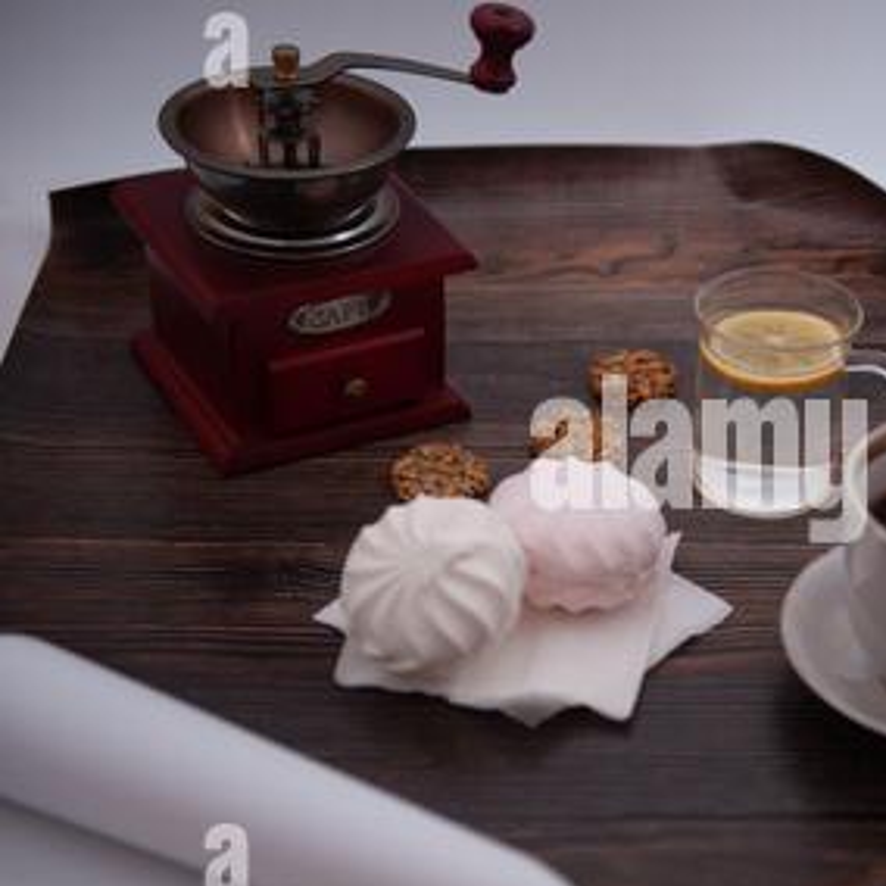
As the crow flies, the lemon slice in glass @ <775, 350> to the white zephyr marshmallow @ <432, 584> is 0.2 m.
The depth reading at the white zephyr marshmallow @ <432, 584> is 1.2 m.
